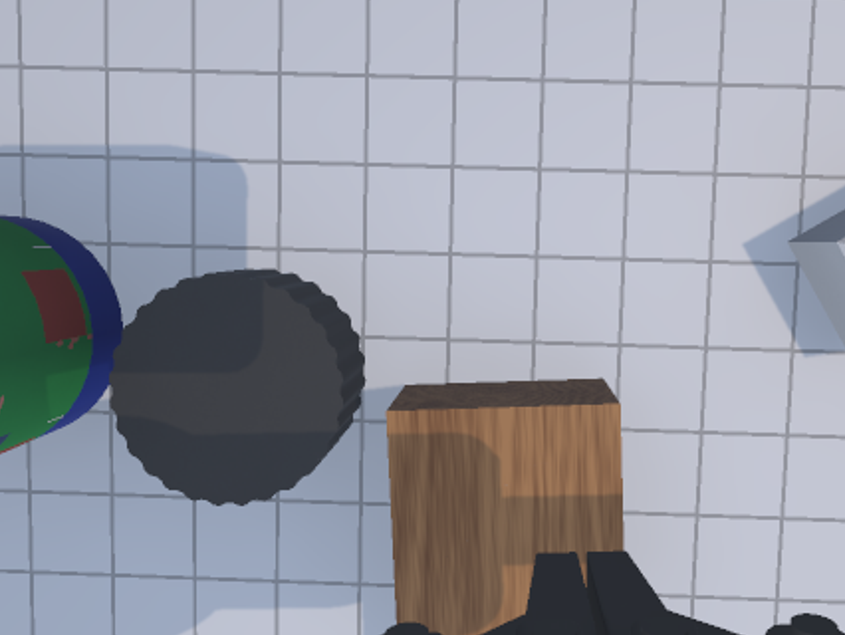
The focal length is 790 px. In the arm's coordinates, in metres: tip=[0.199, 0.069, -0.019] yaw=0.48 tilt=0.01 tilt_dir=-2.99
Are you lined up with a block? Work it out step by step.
Block: pixel (496, 493)
Going straight down, the gripper lands at: (556, 484)
Gap right in the picture ≈ -0.013 m
Gap up in the picture ≈ -0.002 m
Picture right, in the arm's axes = (cos(yaw), sin(yaw)) = (cos(0.48), sin(0.48)) = (0.887, 0.462)
Picture up, in the arm's axes = (-sin(yaw), cos(yaw)) = (-0.462, 0.887)
Move = gap right * picture right + gap up * picture up = -0.013 * (0.887, 0.462) + (-0.002) * (-0.462, 0.887) = (-0.011, -0.008) m
Goal = tip + move = (0.199, 0.069) + (-0.011, -0.008) = (0.188, 0.061) m
Length of the move = sqrt((-0.011)^2 + (-0.008)^2) = 0.014 m
Lined up (within 0.02 m)? 0.014 < 0.02, so yes
